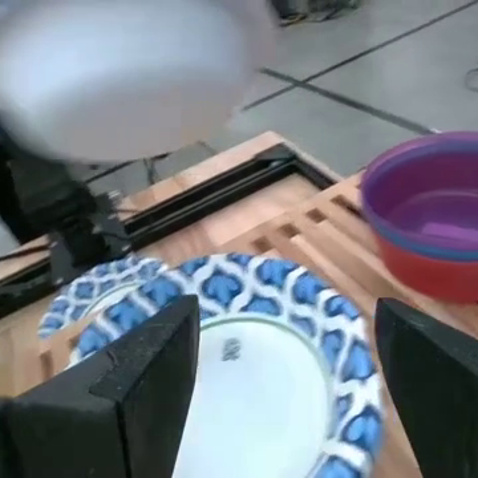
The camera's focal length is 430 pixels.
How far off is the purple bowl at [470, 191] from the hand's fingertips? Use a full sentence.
The distance separating the purple bowl from the fingertips is 25.4 cm.
